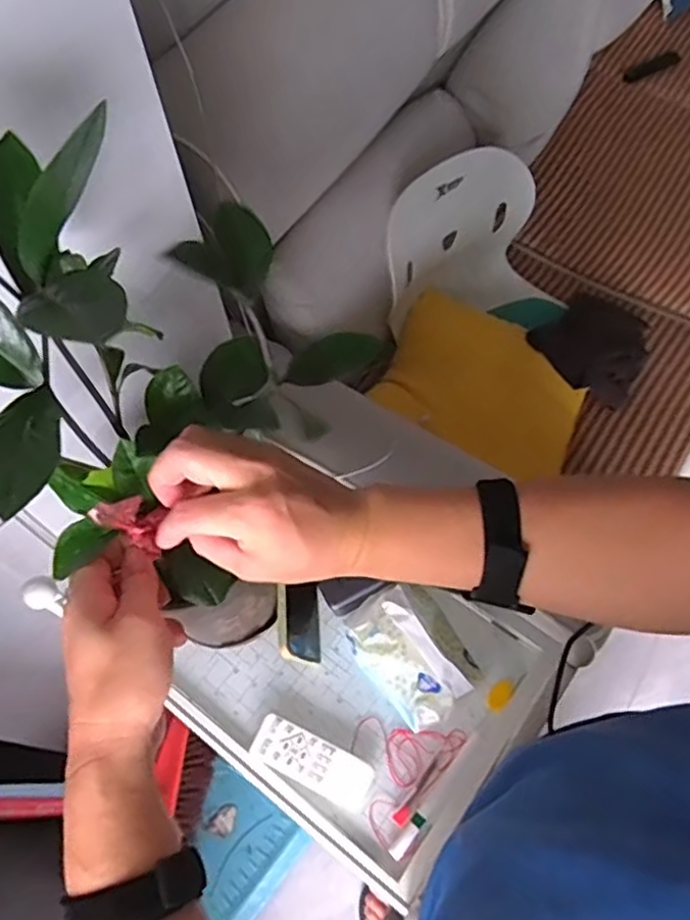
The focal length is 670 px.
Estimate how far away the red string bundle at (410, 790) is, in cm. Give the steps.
Edge pixels: (400, 727), (400, 860)
Actual size across the line of sight ≈ 13.1 cm
Apparent size = 860 - 727 = 133 px
Depth = focal length * actual size / apparent size = 670 * 13.1 / 133 = 66.0 cm
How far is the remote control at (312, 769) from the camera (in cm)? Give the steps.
Edge pixels: (256, 734), (369, 793)
Actual size across the line of sight ≈ 12.4 cm
Apparent size = sqrt((369 - 256)^2 + (793 - 734)^2) = 127 px
Depth = focal length * actual size / apparent size = 670 * 12.4 / 127 = 65.4 cm
